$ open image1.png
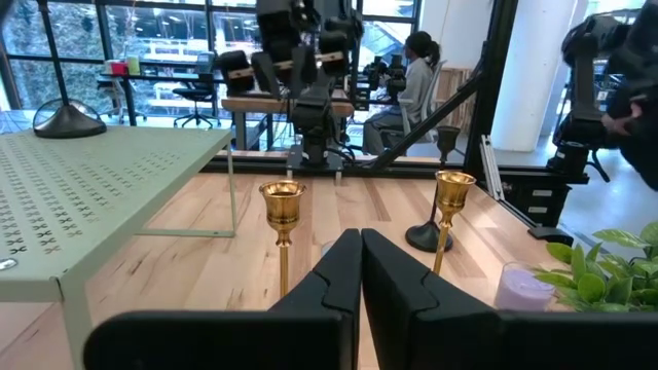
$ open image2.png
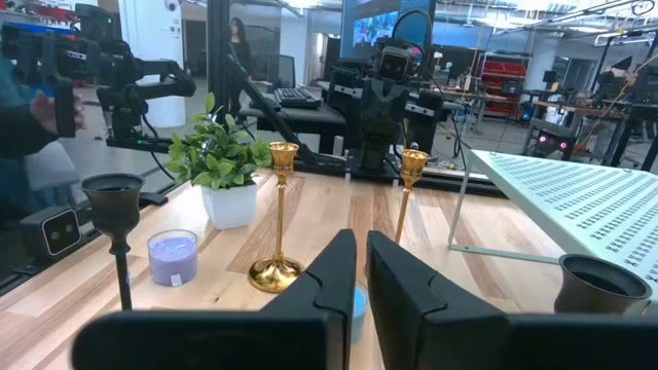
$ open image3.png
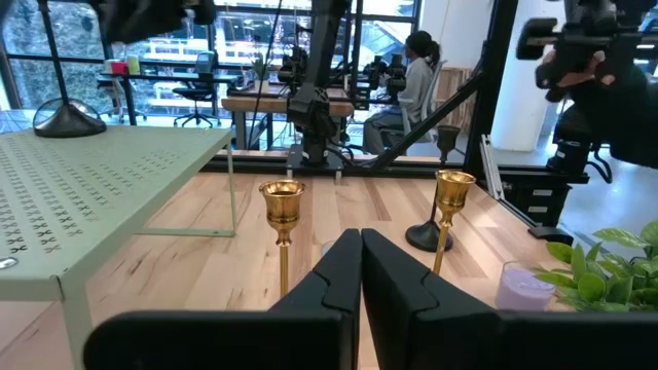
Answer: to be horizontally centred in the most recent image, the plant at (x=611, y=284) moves left.
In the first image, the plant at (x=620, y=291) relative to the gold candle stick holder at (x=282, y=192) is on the right.
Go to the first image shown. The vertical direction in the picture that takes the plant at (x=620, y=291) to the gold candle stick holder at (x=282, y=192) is up.
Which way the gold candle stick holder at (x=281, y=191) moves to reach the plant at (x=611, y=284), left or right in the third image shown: right.
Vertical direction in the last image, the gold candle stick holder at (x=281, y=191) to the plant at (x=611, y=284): down.
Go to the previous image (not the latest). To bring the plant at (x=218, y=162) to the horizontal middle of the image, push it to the right.
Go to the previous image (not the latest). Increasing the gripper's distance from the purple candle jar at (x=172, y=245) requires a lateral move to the right.
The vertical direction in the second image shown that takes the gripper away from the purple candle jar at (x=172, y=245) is up.
